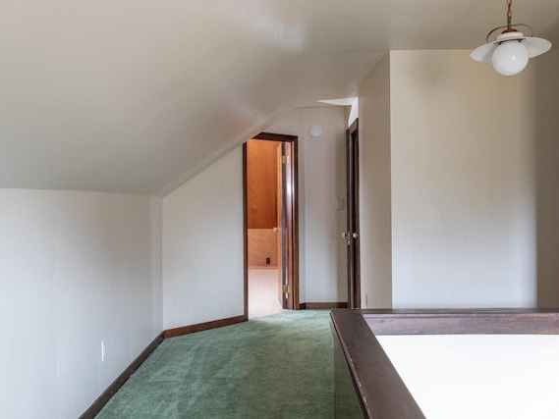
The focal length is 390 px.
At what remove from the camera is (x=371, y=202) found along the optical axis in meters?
2.85

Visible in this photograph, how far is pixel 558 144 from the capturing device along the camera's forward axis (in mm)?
2343

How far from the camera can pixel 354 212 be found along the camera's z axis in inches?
165

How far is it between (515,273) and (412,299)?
643mm

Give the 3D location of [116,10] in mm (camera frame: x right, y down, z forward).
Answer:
(-470, -575, 1121)

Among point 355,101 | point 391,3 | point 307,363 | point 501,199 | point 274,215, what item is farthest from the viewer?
point 274,215

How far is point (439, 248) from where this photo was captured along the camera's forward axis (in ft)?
7.76

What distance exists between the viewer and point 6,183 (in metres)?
1.53

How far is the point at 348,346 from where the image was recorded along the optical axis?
3.93ft

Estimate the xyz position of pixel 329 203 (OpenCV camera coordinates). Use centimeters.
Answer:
(58, -7, 452)

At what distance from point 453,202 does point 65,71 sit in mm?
2111

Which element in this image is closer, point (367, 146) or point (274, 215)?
point (367, 146)

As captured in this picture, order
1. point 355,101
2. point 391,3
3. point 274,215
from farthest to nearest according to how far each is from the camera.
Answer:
1. point 274,215
2. point 355,101
3. point 391,3

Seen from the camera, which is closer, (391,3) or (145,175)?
(391,3)

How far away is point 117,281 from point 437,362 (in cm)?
199

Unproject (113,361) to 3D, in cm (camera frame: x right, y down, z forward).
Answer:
(-107, 98, 250)

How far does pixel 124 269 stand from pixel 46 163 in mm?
1246

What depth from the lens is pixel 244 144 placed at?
4.05 m

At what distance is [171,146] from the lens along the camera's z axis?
239cm

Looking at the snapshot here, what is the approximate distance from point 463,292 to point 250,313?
2.61 metres

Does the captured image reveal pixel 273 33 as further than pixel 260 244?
No

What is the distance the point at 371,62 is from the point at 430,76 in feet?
1.27

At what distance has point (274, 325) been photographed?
3891mm
